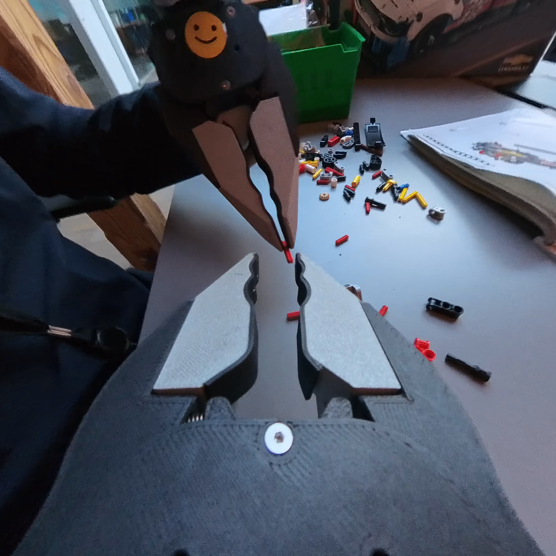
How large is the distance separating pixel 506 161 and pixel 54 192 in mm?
542

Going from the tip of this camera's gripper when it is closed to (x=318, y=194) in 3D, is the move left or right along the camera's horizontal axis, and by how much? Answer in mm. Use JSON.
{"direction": "right", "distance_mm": 52}

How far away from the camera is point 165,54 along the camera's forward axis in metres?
0.145

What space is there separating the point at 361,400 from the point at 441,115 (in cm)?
51.8

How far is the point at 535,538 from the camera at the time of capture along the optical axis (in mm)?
111

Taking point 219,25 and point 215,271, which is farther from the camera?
point 215,271

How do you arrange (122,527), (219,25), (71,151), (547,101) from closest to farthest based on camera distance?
1. (122,527)
2. (219,25)
3. (71,151)
4. (547,101)

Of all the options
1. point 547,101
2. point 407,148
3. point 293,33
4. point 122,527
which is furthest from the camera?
point 293,33

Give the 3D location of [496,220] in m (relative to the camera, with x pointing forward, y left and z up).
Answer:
(0.236, -0.220, 0.058)

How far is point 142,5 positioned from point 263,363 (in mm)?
6850

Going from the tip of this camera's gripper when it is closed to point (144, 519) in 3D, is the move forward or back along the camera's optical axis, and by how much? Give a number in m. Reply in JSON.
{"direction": "back", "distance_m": 0.113}

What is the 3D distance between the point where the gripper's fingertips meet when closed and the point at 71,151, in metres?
0.288

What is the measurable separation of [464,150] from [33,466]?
0.513m

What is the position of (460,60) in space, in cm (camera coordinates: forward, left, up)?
(47.5, -37.0, 44.2)

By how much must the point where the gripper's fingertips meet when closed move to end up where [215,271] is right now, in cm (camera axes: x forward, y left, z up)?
(8.7, 6.4, -0.7)

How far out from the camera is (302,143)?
14.37 inches

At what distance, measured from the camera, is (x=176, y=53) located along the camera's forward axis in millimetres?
146

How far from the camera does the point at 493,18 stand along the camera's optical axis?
42.1 centimetres

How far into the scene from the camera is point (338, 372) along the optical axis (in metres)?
0.068

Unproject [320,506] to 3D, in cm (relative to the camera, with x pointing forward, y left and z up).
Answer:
(4.1, -0.7, -4.0)

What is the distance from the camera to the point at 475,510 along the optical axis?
0.133 feet

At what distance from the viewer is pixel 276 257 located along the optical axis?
0.792ft

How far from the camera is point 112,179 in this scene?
0.957 feet

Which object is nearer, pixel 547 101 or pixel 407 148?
pixel 407 148

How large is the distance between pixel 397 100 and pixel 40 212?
58.9cm

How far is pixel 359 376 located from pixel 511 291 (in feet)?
0.673
